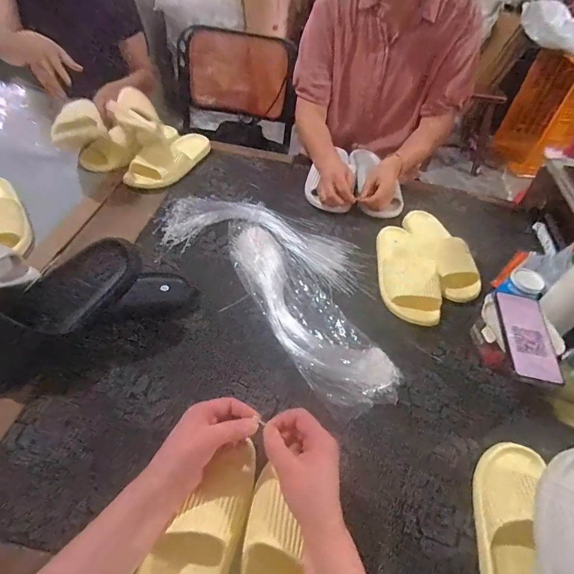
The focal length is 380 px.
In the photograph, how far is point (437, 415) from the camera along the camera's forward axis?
0.563 meters

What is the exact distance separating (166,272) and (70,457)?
32.5 centimetres

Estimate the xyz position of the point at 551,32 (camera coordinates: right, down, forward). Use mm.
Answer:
(1475, -1418, 2113)

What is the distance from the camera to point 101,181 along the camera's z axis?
838 millimetres

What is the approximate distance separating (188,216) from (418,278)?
47.5 cm

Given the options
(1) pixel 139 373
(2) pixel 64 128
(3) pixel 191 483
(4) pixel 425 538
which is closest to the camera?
(3) pixel 191 483

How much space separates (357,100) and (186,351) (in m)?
0.795

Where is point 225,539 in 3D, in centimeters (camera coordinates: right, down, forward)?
(-6.3, 25.6, 38.6)

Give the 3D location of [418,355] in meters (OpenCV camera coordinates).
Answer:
(0.218, 0.113, 0.629)

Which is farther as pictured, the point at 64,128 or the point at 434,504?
the point at 64,128

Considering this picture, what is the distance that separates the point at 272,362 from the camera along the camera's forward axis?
23.23 inches

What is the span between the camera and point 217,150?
0.947 metres

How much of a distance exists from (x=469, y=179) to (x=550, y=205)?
169.0 cm

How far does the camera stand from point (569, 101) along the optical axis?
2.071 m

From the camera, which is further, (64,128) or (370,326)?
(64,128)

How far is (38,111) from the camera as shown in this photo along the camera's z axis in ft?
3.474

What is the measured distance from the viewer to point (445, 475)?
0.504 meters

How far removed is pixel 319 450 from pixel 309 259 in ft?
1.365

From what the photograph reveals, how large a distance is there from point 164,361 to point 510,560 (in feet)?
1.625

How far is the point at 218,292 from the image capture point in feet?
2.213

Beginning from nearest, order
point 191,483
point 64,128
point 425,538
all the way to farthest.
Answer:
point 191,483
point 425,538
point 64,128

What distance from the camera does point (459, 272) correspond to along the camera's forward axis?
28.85 inches

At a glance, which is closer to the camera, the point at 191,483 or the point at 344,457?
the point at 191,483
